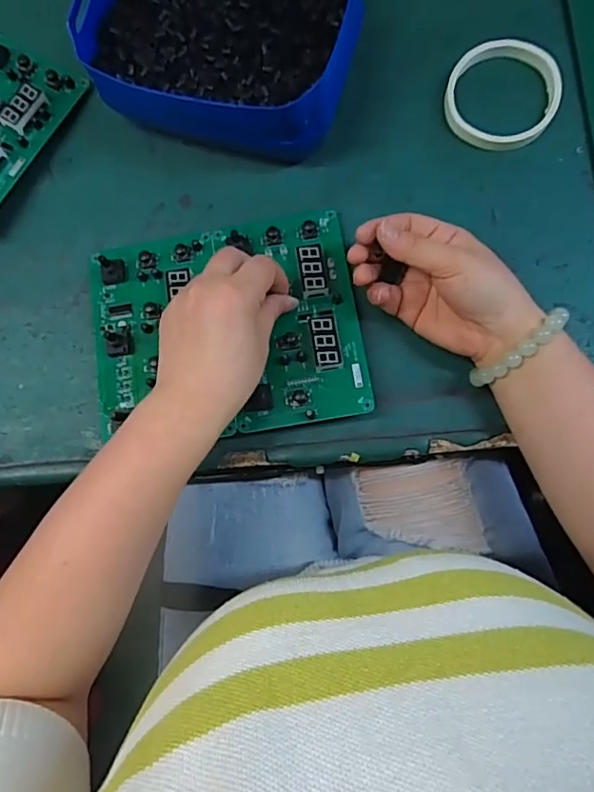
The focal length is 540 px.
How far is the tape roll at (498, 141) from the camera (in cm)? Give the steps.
Endpoints: (443, 95), (562, 95)
Physical span ≈ 9.4 cm
Apparent span = 562 - 443 = 119 px
Depth = focal length · physical span / apparent span = 540 · 9.4 / 119 = 42.7 cm
